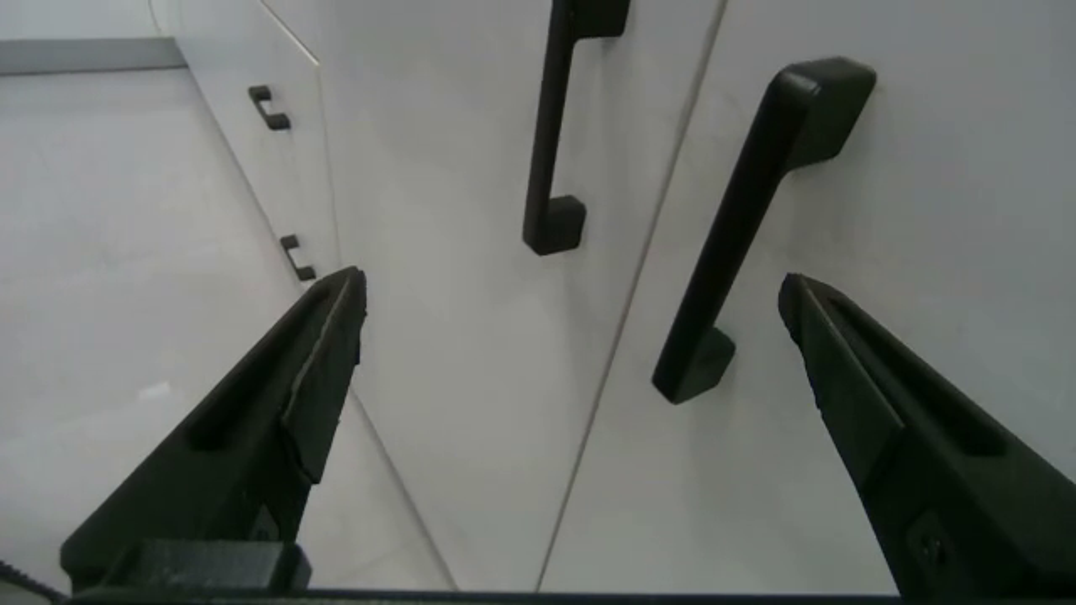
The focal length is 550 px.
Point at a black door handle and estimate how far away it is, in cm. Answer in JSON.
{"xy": [816, 94], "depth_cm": 11.0}
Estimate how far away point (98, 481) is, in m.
0.714
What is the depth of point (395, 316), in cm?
45.1
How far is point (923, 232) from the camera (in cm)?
11.4
